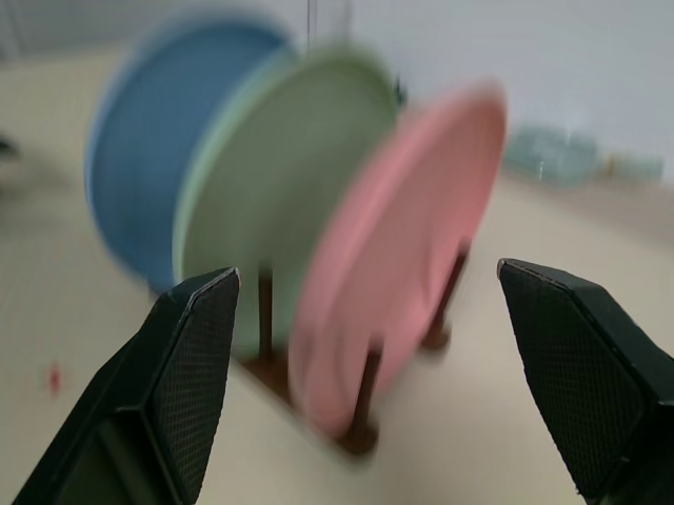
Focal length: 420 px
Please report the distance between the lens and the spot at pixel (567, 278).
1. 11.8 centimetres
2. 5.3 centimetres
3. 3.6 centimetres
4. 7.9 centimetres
4. 7.9 centimetres
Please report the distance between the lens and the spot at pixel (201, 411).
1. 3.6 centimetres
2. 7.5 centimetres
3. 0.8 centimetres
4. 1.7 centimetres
2. 7.5 centimetres
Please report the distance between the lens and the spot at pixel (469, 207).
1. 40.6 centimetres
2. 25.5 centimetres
2. 25.5 centimetres
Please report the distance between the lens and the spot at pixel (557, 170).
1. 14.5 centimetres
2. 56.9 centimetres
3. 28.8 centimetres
2. 56.9 centimetres
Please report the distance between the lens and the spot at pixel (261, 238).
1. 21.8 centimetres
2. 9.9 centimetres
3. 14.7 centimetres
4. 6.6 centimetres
1. 21.8 centimetres
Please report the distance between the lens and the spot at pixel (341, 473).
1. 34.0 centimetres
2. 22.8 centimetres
2. 22.8 centimetres
